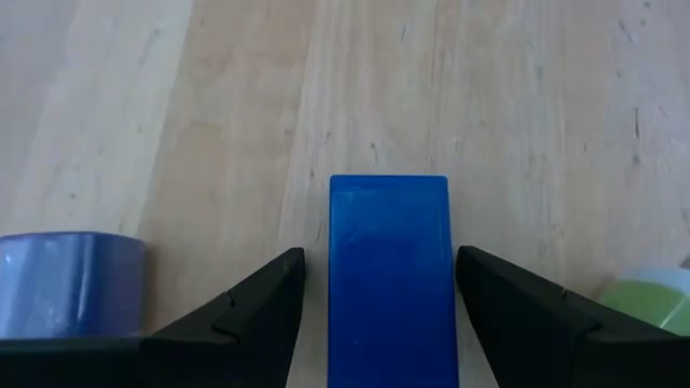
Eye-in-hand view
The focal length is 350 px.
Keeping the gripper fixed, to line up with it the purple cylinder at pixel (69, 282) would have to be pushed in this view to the right.
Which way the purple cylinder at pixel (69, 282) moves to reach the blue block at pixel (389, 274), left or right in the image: right.
